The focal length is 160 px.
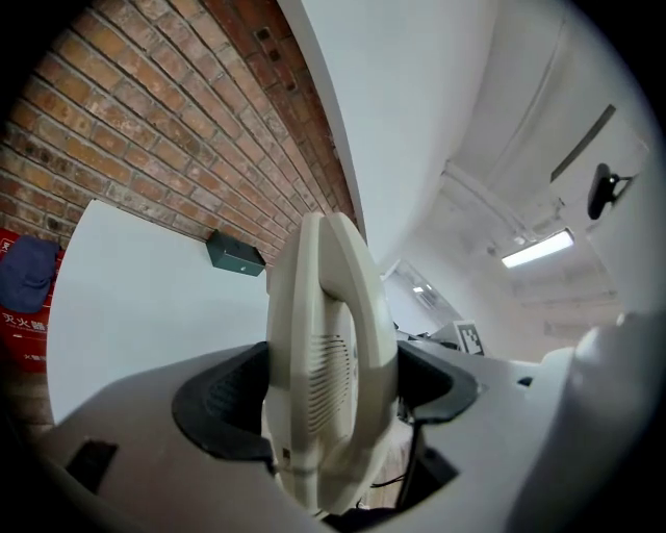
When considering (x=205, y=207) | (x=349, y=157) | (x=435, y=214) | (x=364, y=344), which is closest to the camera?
(x=364, y=344)

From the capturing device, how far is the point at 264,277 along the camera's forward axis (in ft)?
2.570

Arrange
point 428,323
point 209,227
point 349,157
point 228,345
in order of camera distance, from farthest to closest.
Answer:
point 428,323 > point 349,157 > point 209,227 > point 228,345

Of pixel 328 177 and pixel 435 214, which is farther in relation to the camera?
pixel 435 214

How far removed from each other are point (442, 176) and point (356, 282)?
242.0 centimetres

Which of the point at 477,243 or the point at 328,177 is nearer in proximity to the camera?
the point at 328,177

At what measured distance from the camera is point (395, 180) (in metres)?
0.966

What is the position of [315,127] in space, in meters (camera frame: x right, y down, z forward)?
(-0.066, -0.556, 0.500)

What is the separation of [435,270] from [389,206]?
2.526 metres

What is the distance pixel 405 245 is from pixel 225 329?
11.544ft

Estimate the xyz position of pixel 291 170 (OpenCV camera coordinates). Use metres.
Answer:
(-0.172, -0.413, 0.594)

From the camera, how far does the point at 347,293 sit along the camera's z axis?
7.3 centimetres

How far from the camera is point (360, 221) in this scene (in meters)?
1.178

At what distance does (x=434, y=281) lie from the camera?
2.990 metres

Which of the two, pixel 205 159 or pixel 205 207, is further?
pixel 205 207

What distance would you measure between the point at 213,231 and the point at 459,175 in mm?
2359

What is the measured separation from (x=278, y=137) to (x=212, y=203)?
0.332 meters

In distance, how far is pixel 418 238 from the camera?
3.171 metres

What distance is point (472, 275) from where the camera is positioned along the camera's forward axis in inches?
106.65

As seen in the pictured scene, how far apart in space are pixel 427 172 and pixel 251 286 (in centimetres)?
170.7

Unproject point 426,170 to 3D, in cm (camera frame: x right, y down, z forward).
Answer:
(86.1, -89.8, 118.7)

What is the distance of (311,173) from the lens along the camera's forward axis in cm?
67.3

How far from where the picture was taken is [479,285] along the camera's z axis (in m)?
2.639
